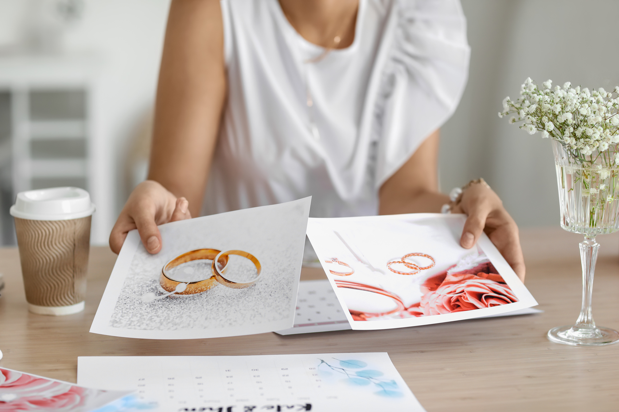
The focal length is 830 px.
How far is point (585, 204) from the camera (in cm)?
81.7
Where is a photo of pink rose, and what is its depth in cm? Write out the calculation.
Pixel: (414, 271)
Opposite edges: (316, 253), (530, 293)
Span in the image = sqrt((530 - 316)^2 + (293 - 253)^2) = 218 px
Real span: about 22.6 cm
Distance = focal length * real span / span in the image = 830 * 22.6 / 218 = 86.0 cm
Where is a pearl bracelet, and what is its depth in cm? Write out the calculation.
Pixel: (458, 194)
Opposite edges: (441, 209), (482, 178)
Span in the image = sqrt((482 - 441)^2 + (209 - 178)^2) = 51 px
Real span: about 6.4 cm
Distance = focal length * real span / span in the image = 830 * 6.4 / 51 = 104.2 cm
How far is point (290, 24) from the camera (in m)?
1.349
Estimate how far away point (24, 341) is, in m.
0.838
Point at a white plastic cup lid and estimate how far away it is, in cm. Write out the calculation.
Pixel: (52, 204)
Opposite edges: (10, 207), (93, 204)
Span in the image = sqrt((93 - 10)^2 + (207 - 204)^2) = 83 px
Real span: about 8.7 cm
Distance = focal length * real span / span in the image = 830 * 8.7 / 83 = 87.0 cm
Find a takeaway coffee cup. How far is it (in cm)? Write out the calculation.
Pixel: (54, 248)
Opposite edges: (52, 188), (55, 314)
Span in the image = sqrt((55 - 52)^2 + (314 - 188)^2) = 126 px
Real span: about 13.4 cm
Distance = focal length * real span / span in the image = 830 * 13.4 / 126 = 88.3 cm
